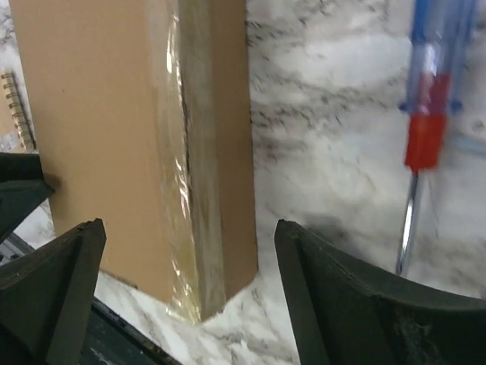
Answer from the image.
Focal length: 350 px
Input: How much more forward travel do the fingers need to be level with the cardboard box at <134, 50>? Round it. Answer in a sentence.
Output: The along-axis distance from the fingertips to the cardboard box at <134, 50> works out to 10 centimetres.
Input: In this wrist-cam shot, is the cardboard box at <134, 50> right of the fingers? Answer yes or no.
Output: no
